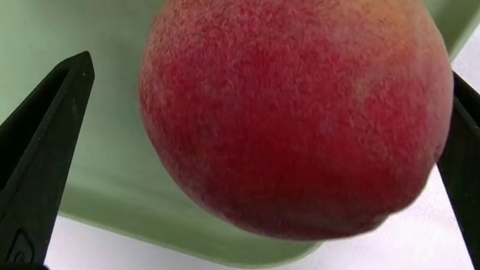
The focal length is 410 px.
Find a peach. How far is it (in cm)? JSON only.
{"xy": [292, 84], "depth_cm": 7.1}
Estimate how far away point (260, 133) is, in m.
0.072
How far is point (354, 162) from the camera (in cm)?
7.0
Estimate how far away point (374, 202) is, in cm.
7.3
